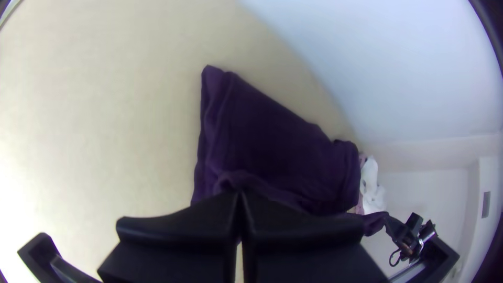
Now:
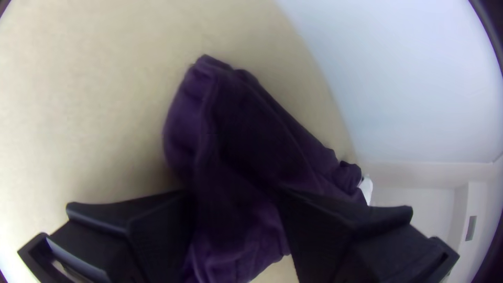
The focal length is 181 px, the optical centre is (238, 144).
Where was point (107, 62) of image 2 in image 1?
[157, 75]
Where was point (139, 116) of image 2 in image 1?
[176, 100]
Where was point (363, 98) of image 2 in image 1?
[350, 86]
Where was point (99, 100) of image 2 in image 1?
[156, 93]
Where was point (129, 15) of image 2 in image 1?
[163, 52]
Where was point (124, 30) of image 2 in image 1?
[163, 59]
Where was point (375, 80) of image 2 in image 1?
[356, 68]
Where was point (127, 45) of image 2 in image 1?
[166, 67]
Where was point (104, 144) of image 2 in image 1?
[159, 113]
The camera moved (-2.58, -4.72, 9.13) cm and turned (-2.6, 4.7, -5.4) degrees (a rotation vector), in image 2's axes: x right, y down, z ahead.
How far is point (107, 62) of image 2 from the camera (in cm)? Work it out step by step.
Match in image 1: (157, 75)
Lens distortion: too large to triangulate
Depth ≈ 6.5 cm
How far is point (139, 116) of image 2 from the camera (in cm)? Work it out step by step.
Match in image 1: (176, 100)
Lens distortion: too large to triangulate
Depth ≈ 8.1 cm
